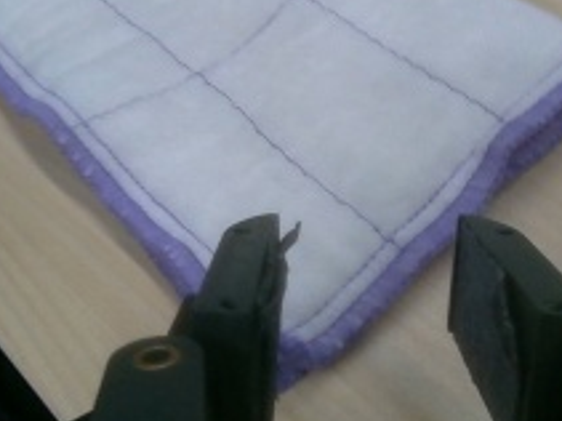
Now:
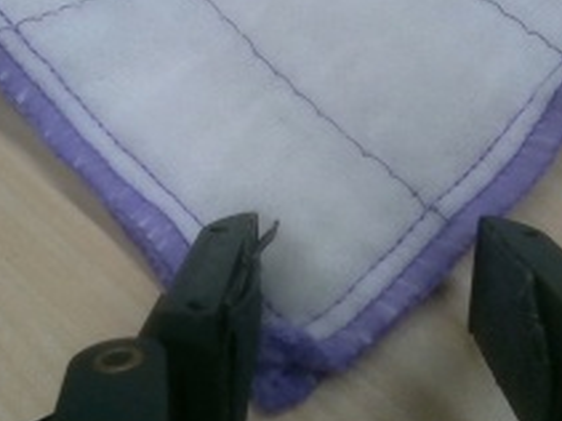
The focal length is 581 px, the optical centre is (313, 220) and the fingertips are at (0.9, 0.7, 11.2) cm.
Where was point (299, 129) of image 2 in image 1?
[289, 185]
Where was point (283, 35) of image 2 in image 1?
[279, 117]
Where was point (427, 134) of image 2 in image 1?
[387, 184]
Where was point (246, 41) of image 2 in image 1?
[250, 122]
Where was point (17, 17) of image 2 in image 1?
[87, 116]
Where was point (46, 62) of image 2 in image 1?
[106, 146]
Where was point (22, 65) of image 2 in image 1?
[89, 149]
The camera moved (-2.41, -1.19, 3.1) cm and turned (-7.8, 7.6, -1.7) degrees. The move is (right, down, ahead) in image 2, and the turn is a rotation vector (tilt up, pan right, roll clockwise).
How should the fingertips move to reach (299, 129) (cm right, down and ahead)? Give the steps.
Match in image 1: (289, 185)
Lens distortion: small
Corrected for the turn = (289, 185) rotated by (7.8, -7.6, 1.7) degrees = (212, 101)
Shift in x = 212 - 299 = -87 px
Pixels from centre = 212 - 313 = -101 px
Depth = (focal length × move right - pixels from centre × move ahead) / shift = (581 × (-2.41) - (-101) × 3.1) / (-87) = (-1400.21 - (-313.1)) / (-87) = -1087.11 / (-87) = 12.5 cm
Right of the camera = (x - centre x) × depth / focal length = (299 - 313) × 12.5 / 581 = -0.3 cm
Down from the camera = (y - centre y) × depth / focal length = (129 - 220) × 12.5 / 581 = -2.0 cm
From the fingertips = (right, down, depth) - fingertips = (-0.3, -2.0, 12.5) - (0.9, 0.7, 11.2) = (-1.2, -2.7, 1.3) cm
Between the fingers? no
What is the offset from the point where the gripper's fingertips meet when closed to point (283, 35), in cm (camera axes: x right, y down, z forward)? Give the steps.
Match in image 1: (279, 117)
Lens distortion: small
Corrected for the turn = (279, 117) rotated by (7.8, -7.6, 1.7) degrees = (202, 28)
Shift in x = 202 - 283 = -81 px
Pixels from centre = 202 - 313 = -111 px
Depth = (focal length × move right - pixels from centre × move ahead) / shift = (581 × (-2.41) - (-111) × 3.1) / (-81) = (-1400.21 - (-344.1)) / (-81) = -1056.11 / (-81) = 13.0 cm
Right of the camera = (x - centre x) × depth / focal length = (283 - 313) × 13.0 / 581 = -0.7 cm
Down from the camera = (y - centre y) × depth / focal length = (35 - 220) × 13.0 / 581 = -4.1 cm
From the fingertips = (right, down, depth) - fingertips = (-0.7, -4.1, 13.0) - (0.9, 0.7, 11.2) = (-1.6, -4.8, 1.8) cm
Between the fingers? no
